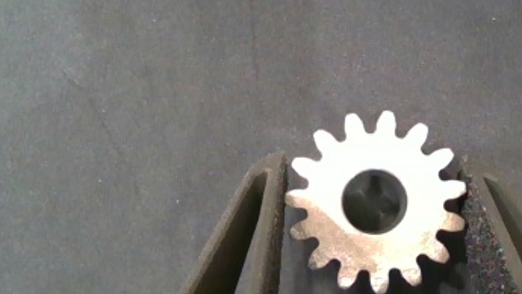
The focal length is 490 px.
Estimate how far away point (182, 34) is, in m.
0.140
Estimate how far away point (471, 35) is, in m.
0.137
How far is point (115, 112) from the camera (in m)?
0.140
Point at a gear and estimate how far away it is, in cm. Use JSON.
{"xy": [375, 194], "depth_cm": 13.2}
